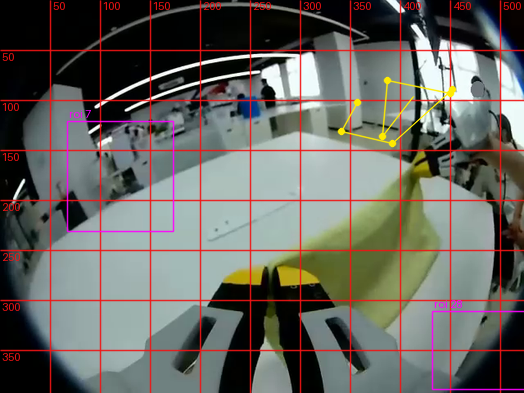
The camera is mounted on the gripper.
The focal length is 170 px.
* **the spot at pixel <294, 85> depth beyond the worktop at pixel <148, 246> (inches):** 181.3
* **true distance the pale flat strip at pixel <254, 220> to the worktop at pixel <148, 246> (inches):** 12.4
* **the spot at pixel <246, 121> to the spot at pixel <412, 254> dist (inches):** 94.0
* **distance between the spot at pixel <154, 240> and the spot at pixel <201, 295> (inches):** 9.9
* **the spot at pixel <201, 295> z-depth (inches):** 10.0
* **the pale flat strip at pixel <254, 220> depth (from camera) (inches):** 16.5
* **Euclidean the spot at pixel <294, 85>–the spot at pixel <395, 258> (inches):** 238.7
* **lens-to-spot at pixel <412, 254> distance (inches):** 8.5
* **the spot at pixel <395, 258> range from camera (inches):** 8.3
